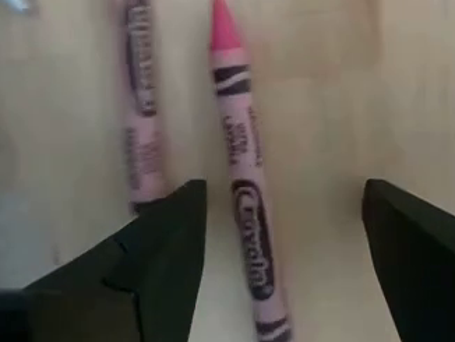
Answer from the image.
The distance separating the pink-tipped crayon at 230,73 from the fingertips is 0.033 m.
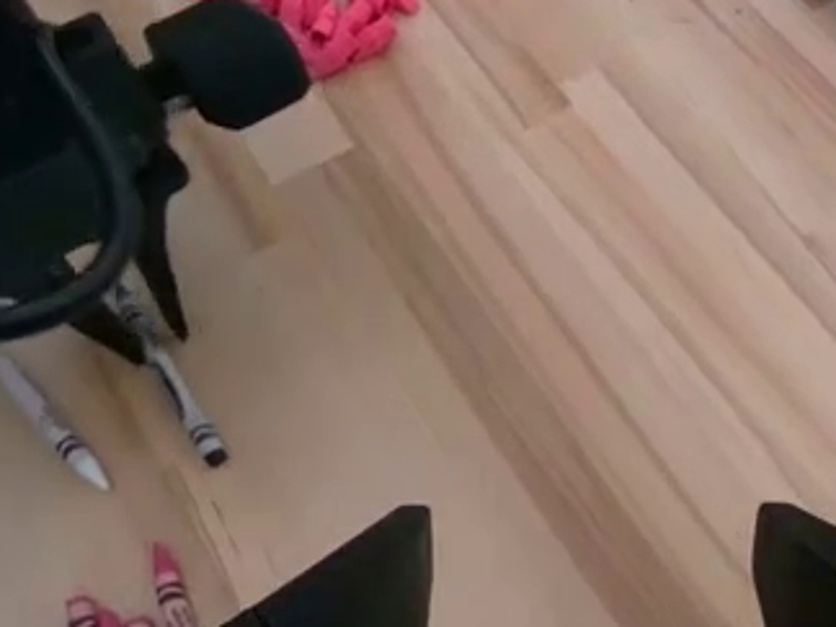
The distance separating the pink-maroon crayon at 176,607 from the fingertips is 0.235 m.
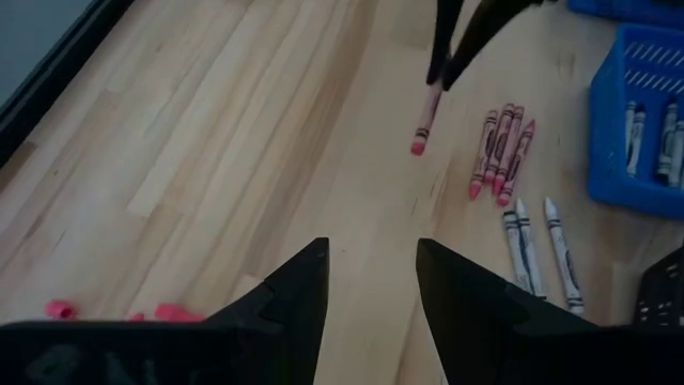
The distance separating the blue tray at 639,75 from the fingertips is 0.353 m.
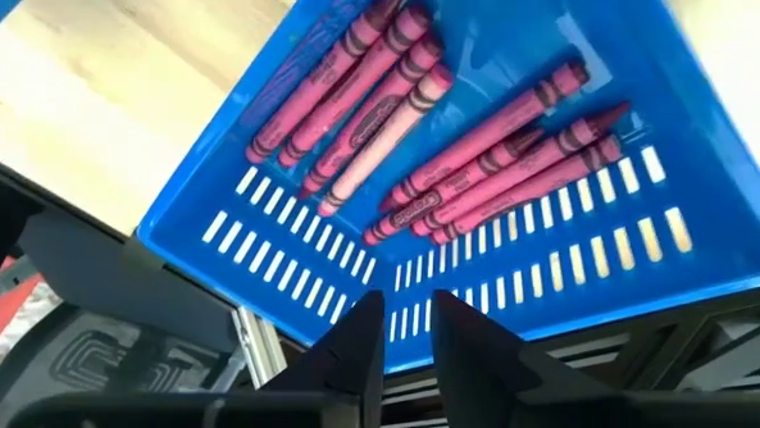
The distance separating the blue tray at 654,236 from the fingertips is 0.072 m.
